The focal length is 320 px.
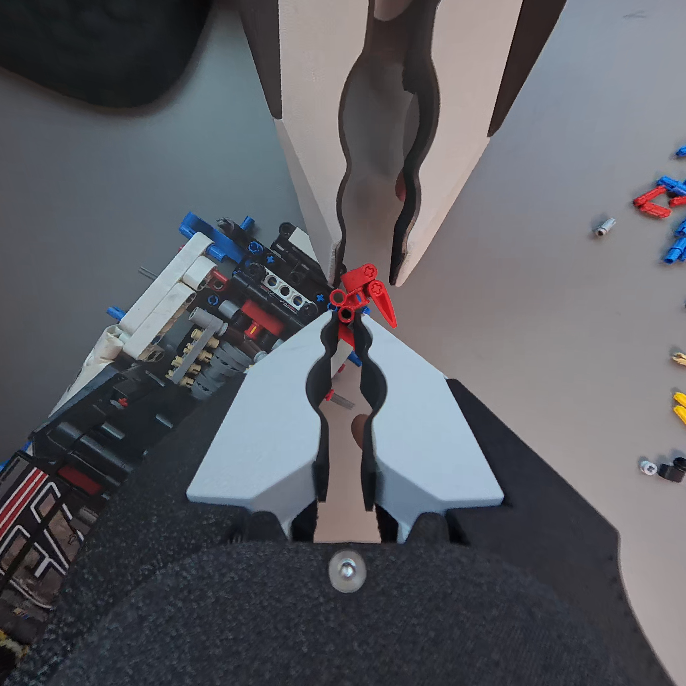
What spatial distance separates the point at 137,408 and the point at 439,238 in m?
0.17

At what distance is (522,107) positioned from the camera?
173mm

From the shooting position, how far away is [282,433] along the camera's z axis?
0.08 m

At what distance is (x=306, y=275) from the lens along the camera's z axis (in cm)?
16.6

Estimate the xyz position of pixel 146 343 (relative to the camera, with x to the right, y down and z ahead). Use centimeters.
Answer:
(-8.6, 0.0, 14.4)

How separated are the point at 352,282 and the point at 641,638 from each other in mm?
123

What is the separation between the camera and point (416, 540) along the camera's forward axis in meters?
0.06

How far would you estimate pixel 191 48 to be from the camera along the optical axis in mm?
170

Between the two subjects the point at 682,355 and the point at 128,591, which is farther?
the point at 682,355

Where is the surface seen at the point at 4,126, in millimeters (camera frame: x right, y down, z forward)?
(-180, -116, 176)

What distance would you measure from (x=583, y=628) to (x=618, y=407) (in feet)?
0.65

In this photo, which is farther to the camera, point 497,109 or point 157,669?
point 497,109

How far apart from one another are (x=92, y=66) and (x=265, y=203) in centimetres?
10.0

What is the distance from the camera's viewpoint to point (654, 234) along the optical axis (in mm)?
179

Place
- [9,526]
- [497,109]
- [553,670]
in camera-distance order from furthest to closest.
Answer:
[9,526] → [497,109] → [553,670]

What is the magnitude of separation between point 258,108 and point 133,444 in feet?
0.57

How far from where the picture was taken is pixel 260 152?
17.7 cm

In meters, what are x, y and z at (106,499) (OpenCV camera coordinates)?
(-0.091, 0.060, 0.126)

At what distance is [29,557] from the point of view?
127 millimetres

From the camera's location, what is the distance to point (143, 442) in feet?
0.38

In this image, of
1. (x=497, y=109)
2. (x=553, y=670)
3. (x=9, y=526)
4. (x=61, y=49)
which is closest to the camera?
(x=553, y=670)

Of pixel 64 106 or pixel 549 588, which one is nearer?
pixel 549 588

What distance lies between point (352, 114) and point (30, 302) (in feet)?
0.68
